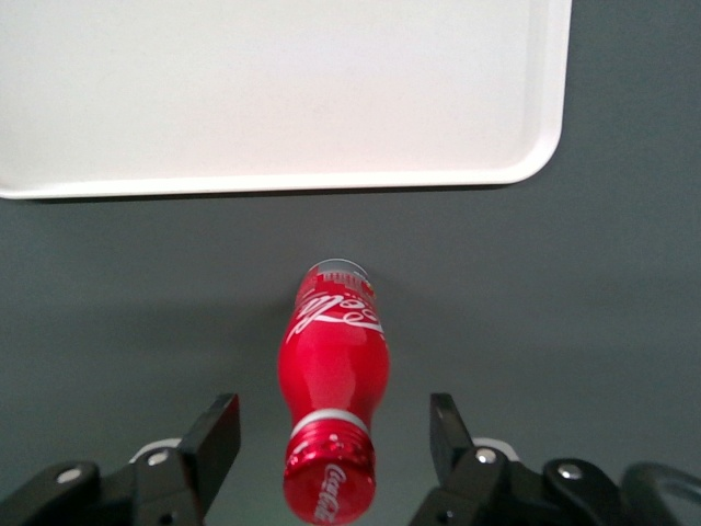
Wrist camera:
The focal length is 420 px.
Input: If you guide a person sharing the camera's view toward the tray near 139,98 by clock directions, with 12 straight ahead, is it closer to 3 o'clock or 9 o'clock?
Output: 9 o'clock
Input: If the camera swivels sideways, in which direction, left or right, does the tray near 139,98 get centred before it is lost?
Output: Left
